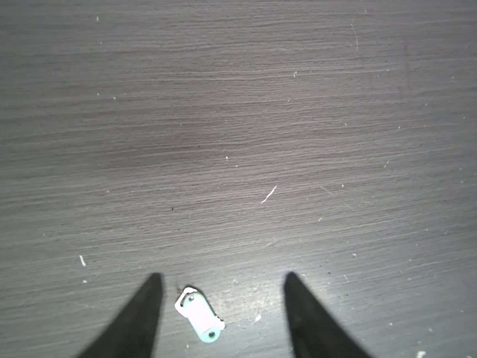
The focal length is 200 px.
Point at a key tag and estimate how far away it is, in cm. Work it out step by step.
Location: (193, 306)
Edge pixels: (182, 293), (218, 337)
Apparent span = sqrt((218 - 182)^2 + (337 - 293)^2) = 57 px
True span: about 5.4 cm
Distance = focal length * true span / apparent span = 200 * 5.4 / 57 = 18.9 cm
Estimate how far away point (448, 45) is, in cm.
24.1
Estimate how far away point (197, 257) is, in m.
0.20
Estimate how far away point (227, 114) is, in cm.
20.6
